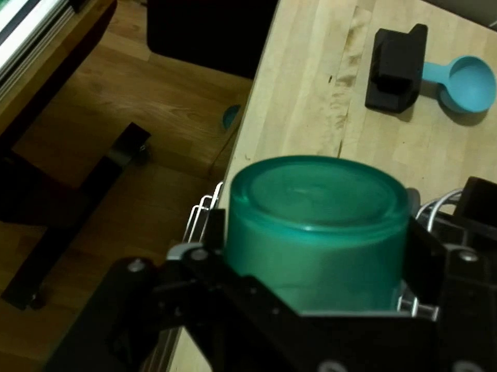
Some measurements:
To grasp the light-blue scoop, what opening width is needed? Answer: ~0.076 metres
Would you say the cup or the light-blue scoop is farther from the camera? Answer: the light-blue scoop
